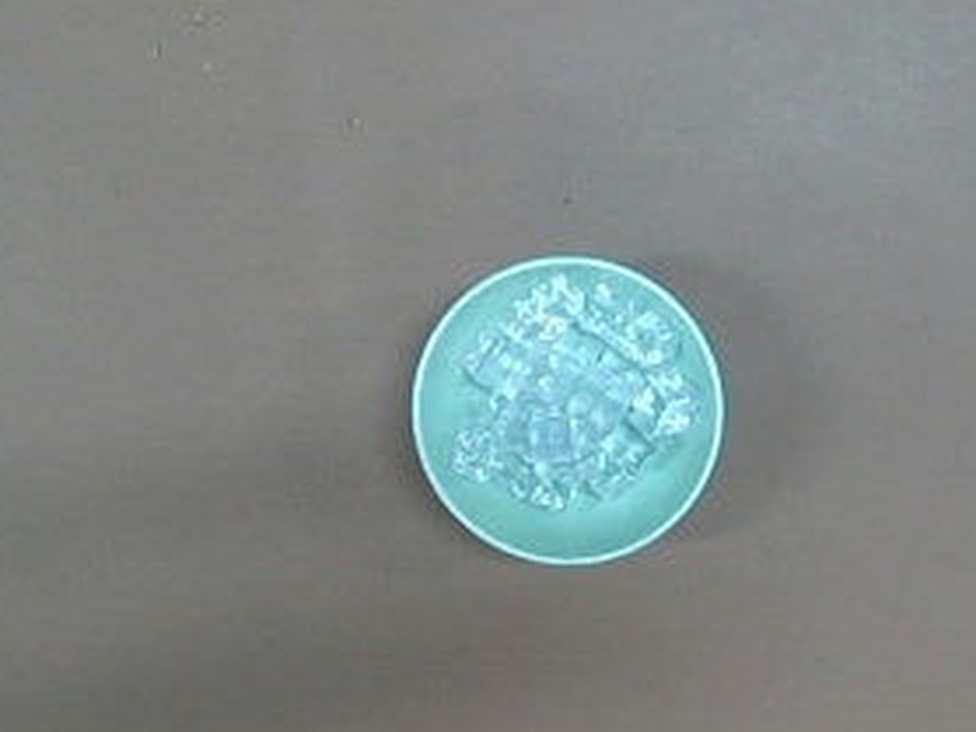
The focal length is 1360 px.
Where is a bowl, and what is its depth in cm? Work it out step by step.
Location: (446, 429)
Endpoints: (411, 411), (725, 411)
Span in the image = 725 - 411 = 314 px
Actual span ≈ 13.7 cm
Depth = focal length · actual span / span in the image = 1360 · 13.7 / 314 = 59.3 cm
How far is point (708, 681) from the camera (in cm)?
65.5
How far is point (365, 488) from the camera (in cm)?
64.2
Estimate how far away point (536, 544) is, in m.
0.608
